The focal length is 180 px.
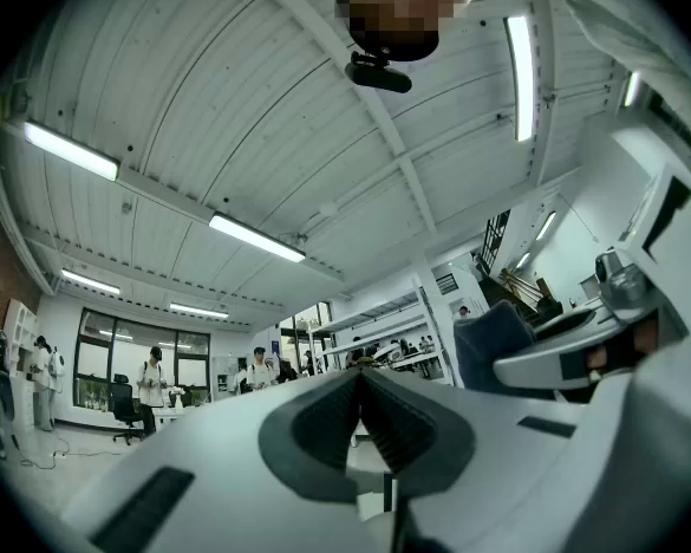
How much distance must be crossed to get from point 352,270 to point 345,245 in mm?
825

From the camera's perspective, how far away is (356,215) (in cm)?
233.5

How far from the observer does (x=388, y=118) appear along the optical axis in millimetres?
1146

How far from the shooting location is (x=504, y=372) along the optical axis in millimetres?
90

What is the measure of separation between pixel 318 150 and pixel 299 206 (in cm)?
70.4

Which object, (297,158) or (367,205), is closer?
(297,158)

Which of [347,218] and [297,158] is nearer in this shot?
[297,158]

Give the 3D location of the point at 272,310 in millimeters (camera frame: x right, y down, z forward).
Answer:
(-1840, 839, 4274)

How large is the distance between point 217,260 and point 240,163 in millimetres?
1691

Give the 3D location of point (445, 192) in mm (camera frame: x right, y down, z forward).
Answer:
(1402, -1204, 2161)

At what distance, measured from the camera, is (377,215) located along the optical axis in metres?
2.403

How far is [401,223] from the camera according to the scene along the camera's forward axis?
2634mm

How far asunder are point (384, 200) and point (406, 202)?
1.143ft

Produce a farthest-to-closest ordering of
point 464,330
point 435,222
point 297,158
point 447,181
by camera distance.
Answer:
point 435,222 > point 447,181 > point 297,158 > point 464,330

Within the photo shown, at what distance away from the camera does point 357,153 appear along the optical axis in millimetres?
1580

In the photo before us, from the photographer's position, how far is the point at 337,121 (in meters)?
1.281

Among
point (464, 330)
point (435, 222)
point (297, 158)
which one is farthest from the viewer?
point (435, 222)

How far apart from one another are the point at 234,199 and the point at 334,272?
7.019ft

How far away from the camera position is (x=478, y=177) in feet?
6.444

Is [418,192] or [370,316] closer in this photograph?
[418,192]

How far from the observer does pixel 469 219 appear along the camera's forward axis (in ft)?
8.001

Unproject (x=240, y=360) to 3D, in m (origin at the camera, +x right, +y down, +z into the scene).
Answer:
(-3.006, 2.379, 4.400)

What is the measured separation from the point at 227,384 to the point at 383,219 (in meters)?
5.358
